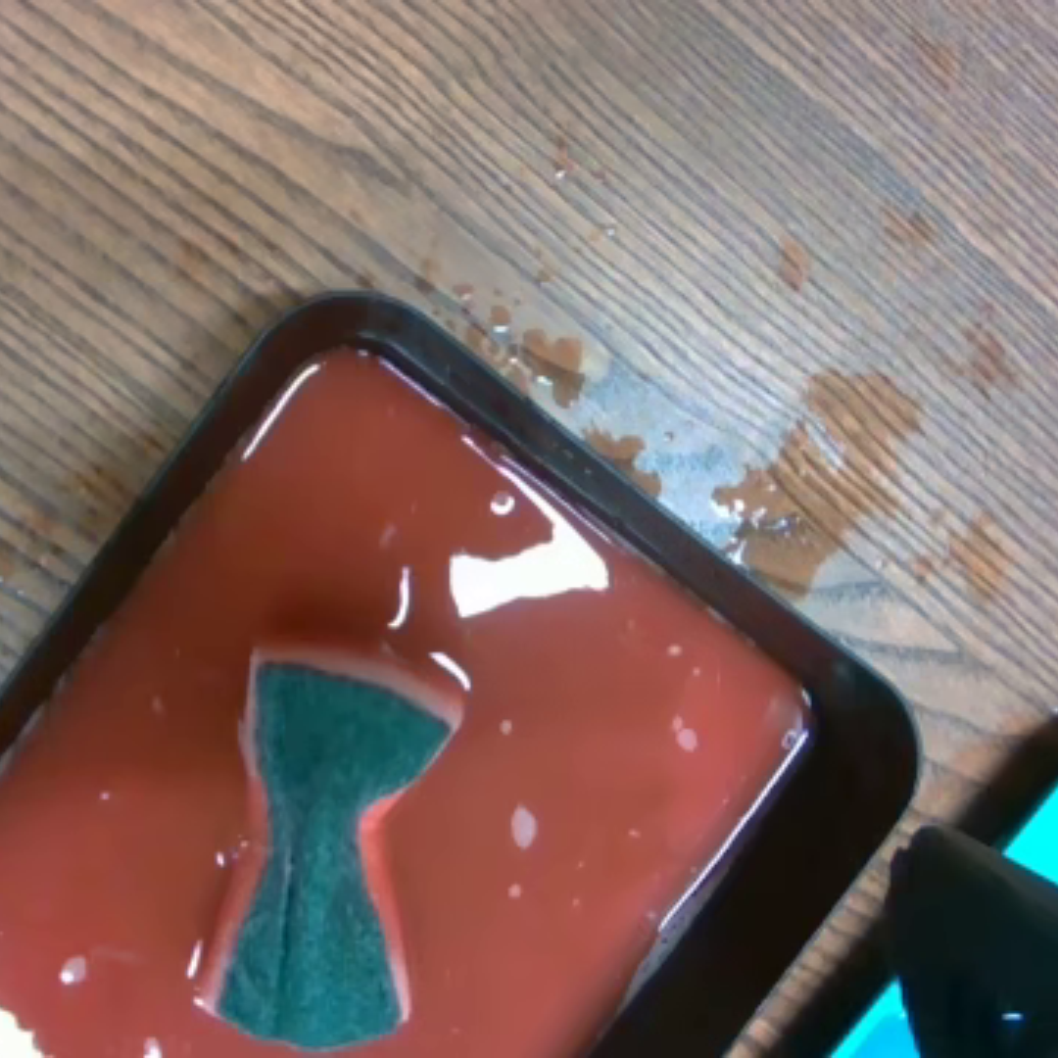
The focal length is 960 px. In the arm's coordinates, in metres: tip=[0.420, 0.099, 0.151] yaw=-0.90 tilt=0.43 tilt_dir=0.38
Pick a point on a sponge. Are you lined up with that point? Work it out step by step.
Sponge: at (351, 721)
Spot straight below the gripper: (346, 631)
Error right in the picture ≈ -0.001 m
Error up in the picture ≈ -0.017 m
Picture right, in the arm's axes = (cos(yaw), sin(yaw)) = (cos(-0.90), sin(-0.90)) = (0.622, -0.783)
Picture up, in the arm's axes = (-sin(yaw), cos(yaw)) = (0.783, 0.622)
Move = error right × picture right + error up × picture up = -0.001 × (0.622, -0.783) + (-0.017) × (0.783, 0.622) = (-0.014, -0.010) m
Goal = tip + move = (0.420, 0.099) + (-0.014, -0.010) = (0.406, 0.089) m
Length of the move = √((-0.014)² + (-0.010)²) = 0.017 m
Lined up (within 0.02 m)? 0.017 < 0.02, so yes
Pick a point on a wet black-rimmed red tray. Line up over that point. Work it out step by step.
Wet black-rimmed red tray: at (774, 883)
Spot straight below the gripper: (346, 631)
Error right in the picture ≈ 0.114 m
Error up in the picture ≈ -0.067 m
Picture right, in the arm's axes = (cos(yaw), sin(yaw)) = (cos(-0.90), sin(-0.90)) = (0.622, -0.783)
Picture up, in the arm's axes = (-sin(yaw), cos(yaw)) = (0.783, 0.622)
Move = error right × picture right + error up × picture up = 0.114 × (0.622, -0.783) + (-0.067) × (0.783, 0.622) = (0.018, -0.131) m
Goal = tip + move = (0.420, 0.099) + (0.018, -0.131) = (0.438, -0.032) m
Length of the move = √(0.018² + (-0.131)²) = 0.132 m
Lined up already (within 0.02 m)? 0.132 ≥ 0.02, so no
